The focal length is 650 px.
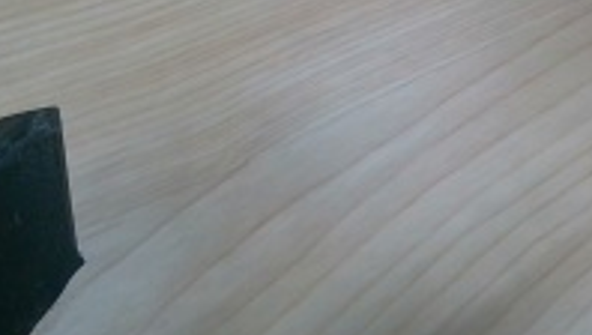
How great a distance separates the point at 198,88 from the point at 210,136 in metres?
0.01

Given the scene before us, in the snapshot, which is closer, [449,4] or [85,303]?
[85,303]

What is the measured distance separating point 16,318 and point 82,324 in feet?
0.16

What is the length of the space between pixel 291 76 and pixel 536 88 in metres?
0.06

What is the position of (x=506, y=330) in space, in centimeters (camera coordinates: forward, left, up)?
(13.5, -4.4, -3.3)

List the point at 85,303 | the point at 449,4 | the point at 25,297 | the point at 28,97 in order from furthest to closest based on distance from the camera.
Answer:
1. the point at 449,4
2. the point at 28,97
3. the point at 85,303
4. the point at 25,297

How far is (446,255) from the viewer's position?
5.56 inches

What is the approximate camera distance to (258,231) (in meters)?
0.14

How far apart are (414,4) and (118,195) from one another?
0.308ft

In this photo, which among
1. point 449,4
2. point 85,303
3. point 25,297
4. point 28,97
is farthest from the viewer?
point 449,4

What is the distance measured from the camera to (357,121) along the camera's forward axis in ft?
0.51

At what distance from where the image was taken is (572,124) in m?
0.16

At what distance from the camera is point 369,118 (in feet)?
0.51

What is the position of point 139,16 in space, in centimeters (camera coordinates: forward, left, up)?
(16.4, 4.0, 3.8)

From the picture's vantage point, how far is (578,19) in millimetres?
180

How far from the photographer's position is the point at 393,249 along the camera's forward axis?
0.14 meters

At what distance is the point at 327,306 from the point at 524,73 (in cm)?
8.3

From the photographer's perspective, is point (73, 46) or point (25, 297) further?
point (73, 46)

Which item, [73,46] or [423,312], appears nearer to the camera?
[423,312]

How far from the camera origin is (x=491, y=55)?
17.0 cm

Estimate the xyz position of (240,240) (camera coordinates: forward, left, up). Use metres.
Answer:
(0.138, 0.011, -0.015)

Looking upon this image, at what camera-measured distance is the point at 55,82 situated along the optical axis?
6.00 inches
